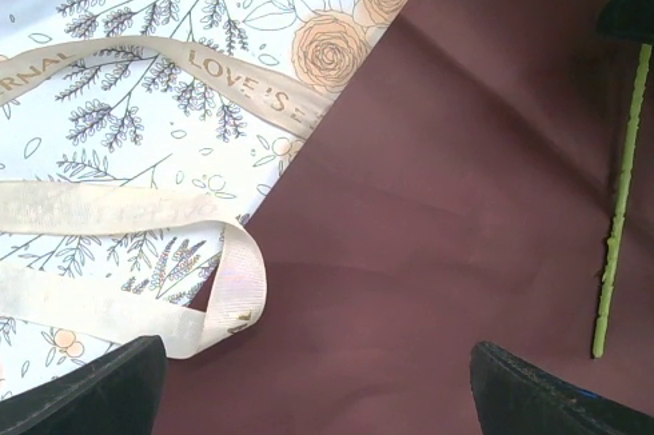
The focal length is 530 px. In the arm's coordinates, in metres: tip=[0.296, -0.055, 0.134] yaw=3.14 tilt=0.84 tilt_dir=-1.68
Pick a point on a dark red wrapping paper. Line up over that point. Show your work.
Dark red wrapping paper: at (435, 223)
Spot straight below the gripper: (293, 313)
Offset right in the image ≈ 0.072 m
Offset up in the image ≈ 0.045 m
Image right, in the arm's axes = (cos(yaw), sin(yaw)) = (cos(3.14), sin(3.14)) = (-1.000, 0.002)
Image up, in the arm's axes = (-sin(yaw), cos(yaw)) = (-0.002, -1.000)
Move = offset right * image right + offset up * image up = 0.072 * (-1.000, 0.002) + 0.045 * (-0.002, -1.000) = (-0.072, -0.045) m
Target = tip + move = (0.296, -0.055) + (-0.072, -0.045) = (0.224, -0.100) m
Distance to move = sqrt((-0.072)^2 + (-0.045)^2) = 0.085 m
Already lined up (within 0.02 m)? 0.085 >= 0.02, so no
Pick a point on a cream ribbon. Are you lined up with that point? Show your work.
Cream ribbon: at (83, 306)
Spot straight below the gripper: (293, 313)
Offset right in the image ≈ -0.103 m
Offset up in the image ≈ 0.004 m
Image right, in the arm's axes = (cos(yaw), sin(yaw)) = (cos(3.14), sin(3.14)) = (-1.000, 0.002)
Image up, in the arm's axes = (-sin(yaw), cos(yaw)) = (-0.002, -1.000)
Move = offset right * image right + offset up * image up = -0.103 * (-1.000, 0.002) + 0.004 * (-0.002, -1.000) = (0.103, -0.004) m
Target = tip + move = (0.296, -0.055) + (0.103, -0.004) = (0.399, -0.059) m
Distance to move = sqrt(0.103^2 + (-0.004)^2) = 0.103 m
Lined up (within 0.02 m)? 0.103 >= 0.02, so no
